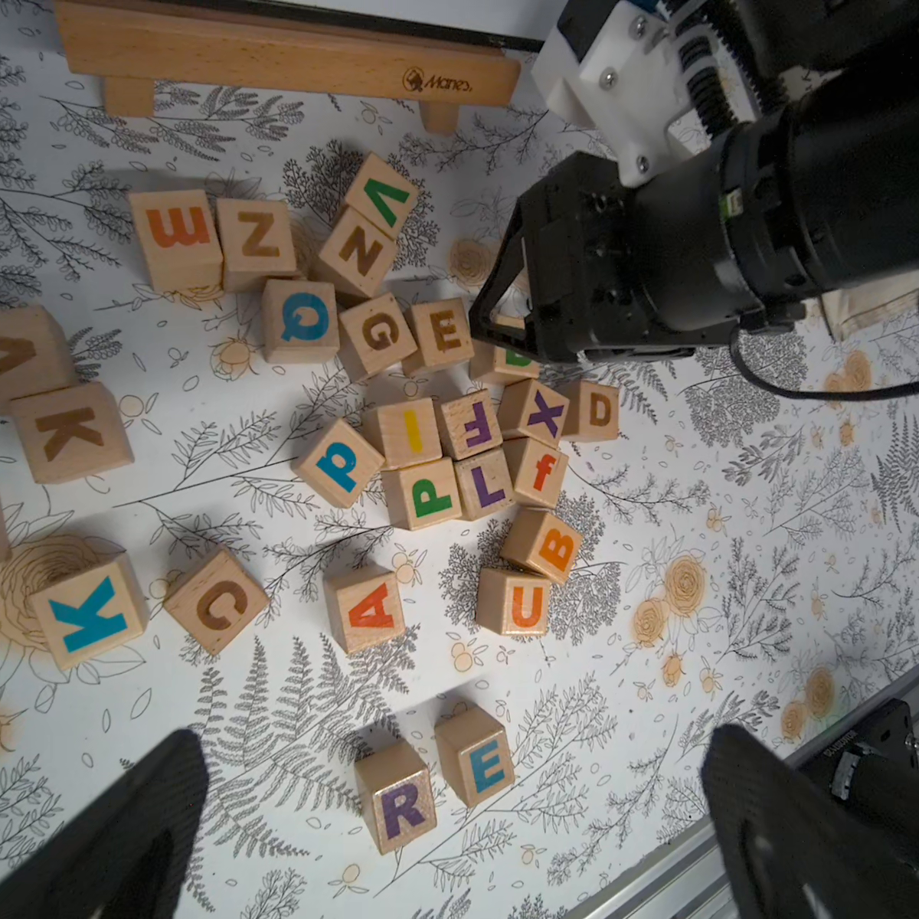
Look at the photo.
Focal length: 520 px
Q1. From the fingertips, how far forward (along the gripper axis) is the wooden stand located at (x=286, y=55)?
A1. 0.192 meters

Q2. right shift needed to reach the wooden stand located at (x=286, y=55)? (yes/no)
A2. no

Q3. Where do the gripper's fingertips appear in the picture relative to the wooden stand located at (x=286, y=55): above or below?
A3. below

